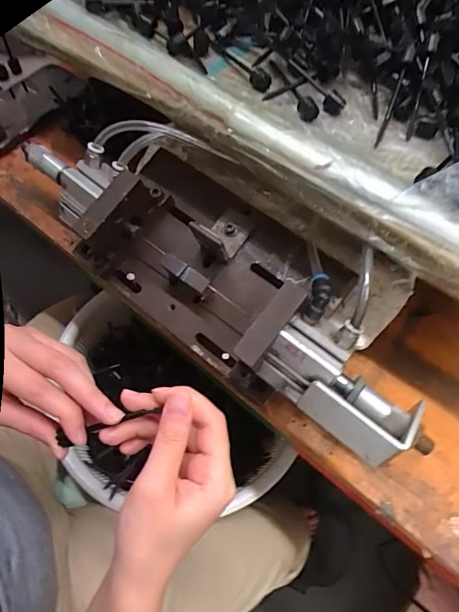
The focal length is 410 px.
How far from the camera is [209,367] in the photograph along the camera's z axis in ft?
1.268

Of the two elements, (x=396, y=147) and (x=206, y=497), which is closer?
(x=206, y=497)

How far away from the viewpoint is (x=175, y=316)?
0.398m

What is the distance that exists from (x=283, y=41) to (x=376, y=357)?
12.18 inches

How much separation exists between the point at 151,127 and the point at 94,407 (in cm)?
23.9

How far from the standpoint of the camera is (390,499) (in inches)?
13.83

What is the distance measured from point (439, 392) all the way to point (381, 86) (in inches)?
11.35

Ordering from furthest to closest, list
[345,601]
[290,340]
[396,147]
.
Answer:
[345,601], [396,147], [290,340]

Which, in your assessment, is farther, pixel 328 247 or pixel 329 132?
pixel 328 247

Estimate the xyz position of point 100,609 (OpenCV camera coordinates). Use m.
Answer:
(-0.080, 0.187, 0.256)

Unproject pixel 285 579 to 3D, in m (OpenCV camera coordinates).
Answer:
(0.076, 0.370, 0.560)

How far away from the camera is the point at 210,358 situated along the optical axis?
1.256 feet

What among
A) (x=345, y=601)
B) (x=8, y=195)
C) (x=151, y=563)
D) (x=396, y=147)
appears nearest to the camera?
(x=151, y=563)

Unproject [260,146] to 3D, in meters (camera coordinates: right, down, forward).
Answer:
(0.024, -0.126, 0.329)

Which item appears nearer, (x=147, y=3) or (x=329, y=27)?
(x=329, y=27)

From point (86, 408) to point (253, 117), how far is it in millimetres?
253

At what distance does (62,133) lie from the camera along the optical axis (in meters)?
0.519

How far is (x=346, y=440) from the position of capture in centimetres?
31.4

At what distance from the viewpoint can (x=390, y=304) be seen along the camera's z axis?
386 mm

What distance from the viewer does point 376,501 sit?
352 millimetres

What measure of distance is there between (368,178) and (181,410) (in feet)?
0.699

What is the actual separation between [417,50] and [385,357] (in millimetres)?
271

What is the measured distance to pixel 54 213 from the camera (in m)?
0.483
